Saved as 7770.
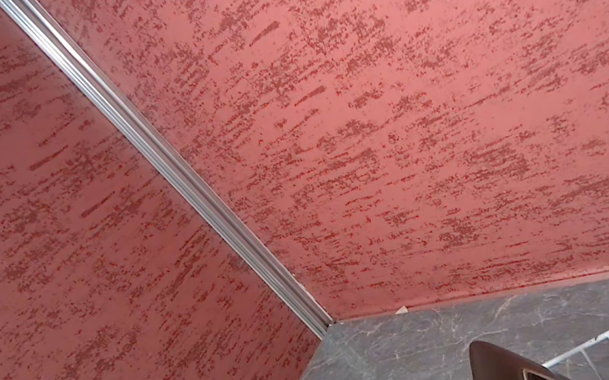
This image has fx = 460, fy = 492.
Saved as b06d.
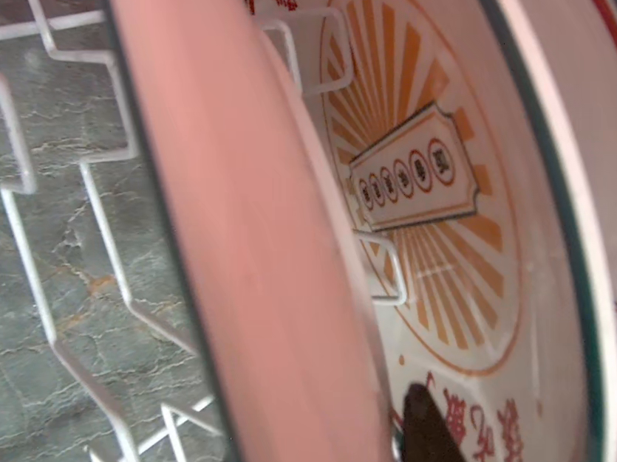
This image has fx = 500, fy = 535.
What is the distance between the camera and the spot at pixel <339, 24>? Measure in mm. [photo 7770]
The spot at pixel <339, 24> sits about 565mm away.
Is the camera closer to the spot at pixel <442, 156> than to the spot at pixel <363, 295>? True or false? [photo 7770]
True.
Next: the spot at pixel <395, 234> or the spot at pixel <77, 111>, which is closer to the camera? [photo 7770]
Going with the spot at pixel <395, 234>.
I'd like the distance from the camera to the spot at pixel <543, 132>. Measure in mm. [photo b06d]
Estimated at 65mm.
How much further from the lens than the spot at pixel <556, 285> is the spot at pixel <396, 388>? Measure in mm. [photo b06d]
122mm.
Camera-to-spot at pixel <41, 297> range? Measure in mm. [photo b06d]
Looks like 181mm.
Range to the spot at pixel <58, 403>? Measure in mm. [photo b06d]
It's 206mm away.
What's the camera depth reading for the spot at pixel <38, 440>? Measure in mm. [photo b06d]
Looks like 204mm.
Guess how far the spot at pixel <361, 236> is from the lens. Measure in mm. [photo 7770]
Around 784mm.
